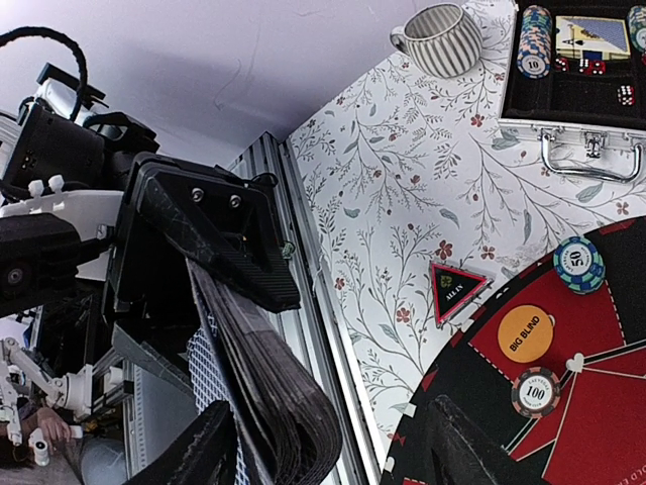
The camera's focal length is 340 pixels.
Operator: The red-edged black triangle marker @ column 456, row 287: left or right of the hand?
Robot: right
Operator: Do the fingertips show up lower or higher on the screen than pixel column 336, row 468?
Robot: higher
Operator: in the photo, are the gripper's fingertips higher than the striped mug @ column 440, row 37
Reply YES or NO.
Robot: NO
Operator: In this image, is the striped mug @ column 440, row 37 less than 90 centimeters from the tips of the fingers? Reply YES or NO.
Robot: YES
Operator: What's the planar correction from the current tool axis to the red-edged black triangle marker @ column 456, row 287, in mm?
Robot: right by 121 millimeters / down by 79 millimeters
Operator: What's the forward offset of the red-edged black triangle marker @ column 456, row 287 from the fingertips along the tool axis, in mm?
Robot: ~190 millimeters
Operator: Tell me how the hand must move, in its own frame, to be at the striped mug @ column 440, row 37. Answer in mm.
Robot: right by 137 millimeters / up by 158 millimeters / forward by 348 millimeters
